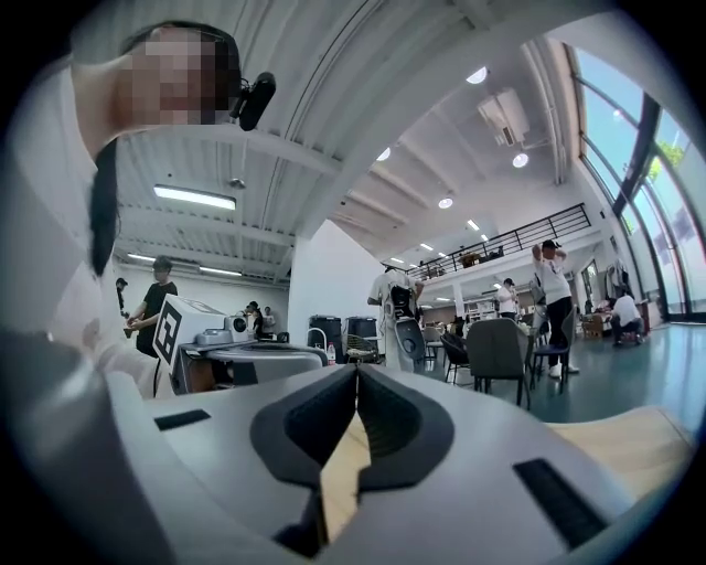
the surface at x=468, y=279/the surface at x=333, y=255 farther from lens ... The surface at x=468, y=279.
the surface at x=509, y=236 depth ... 4.2 m.
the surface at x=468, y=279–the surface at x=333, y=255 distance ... 4.7 m.
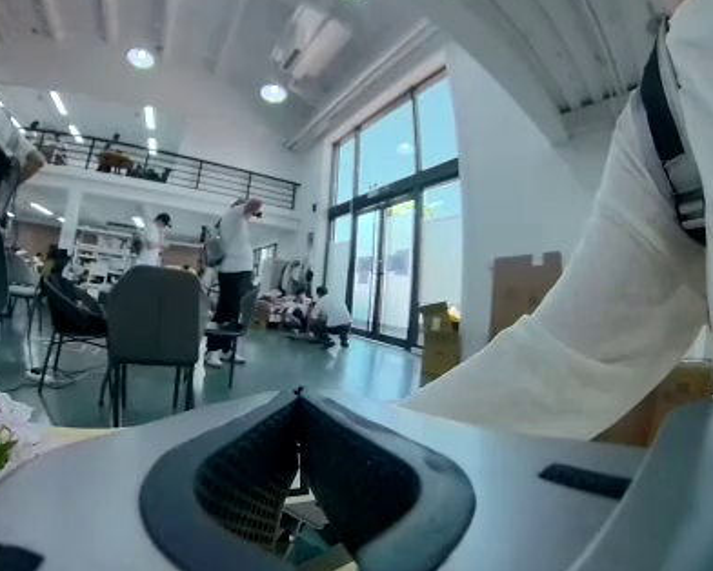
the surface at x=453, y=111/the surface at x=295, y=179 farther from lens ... The surface at x=295, y=179.
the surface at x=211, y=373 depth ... 2.0 m.
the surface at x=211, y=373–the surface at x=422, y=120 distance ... 4.8 m.
